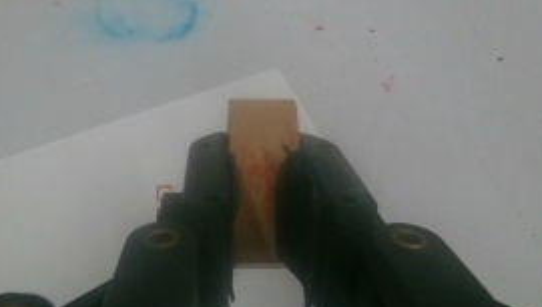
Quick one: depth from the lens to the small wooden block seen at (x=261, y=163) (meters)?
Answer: 0.105 m.
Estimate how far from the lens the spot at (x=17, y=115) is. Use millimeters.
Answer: 167 mm.
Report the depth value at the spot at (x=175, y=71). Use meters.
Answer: 0.192 m.
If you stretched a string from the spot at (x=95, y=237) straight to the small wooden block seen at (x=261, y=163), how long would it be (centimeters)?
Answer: 8.2 cm.
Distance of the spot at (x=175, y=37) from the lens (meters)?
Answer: 0.201 m.
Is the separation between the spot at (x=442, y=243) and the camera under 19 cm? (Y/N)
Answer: Y.
